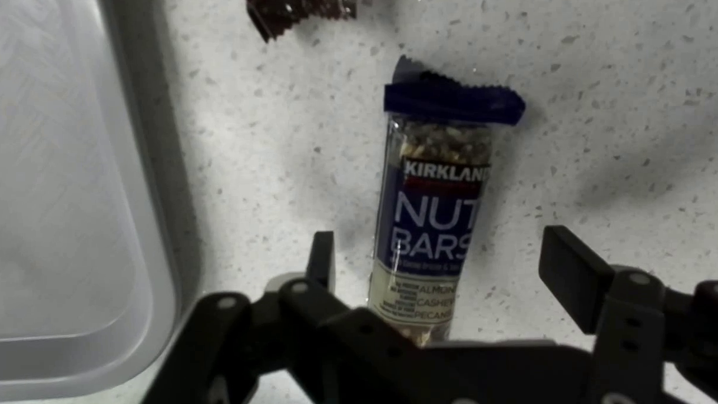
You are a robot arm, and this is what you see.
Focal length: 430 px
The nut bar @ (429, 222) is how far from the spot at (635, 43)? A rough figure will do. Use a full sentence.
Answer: The nut bar @ (429, 222) lies at a distance from the spot at (635, 43) of about 94mm.
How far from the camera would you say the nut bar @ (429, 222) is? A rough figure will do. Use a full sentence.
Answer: The distance between the lens and the nut bar @ (429, 222) is 153mm.
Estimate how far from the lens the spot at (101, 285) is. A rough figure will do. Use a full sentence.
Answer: From the viewpoint of this photo, the spot at (101, 285) is 176mm away.
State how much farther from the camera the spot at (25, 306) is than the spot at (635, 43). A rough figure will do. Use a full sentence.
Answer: Along the optical axis, the spot at (25, 306) is offset behind the spot at (635, 43) by 29mm.
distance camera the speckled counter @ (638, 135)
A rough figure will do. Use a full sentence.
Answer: The distance between the lens and the speckled counter @ (638, 135) is 163mm.
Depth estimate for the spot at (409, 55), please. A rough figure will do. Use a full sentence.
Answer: The distance between the camera and the spot at (409, 55) comes out to 145mm.
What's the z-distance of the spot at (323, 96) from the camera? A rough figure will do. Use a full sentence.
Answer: From the lens, the spot at (323, 96) is about 149mm away.
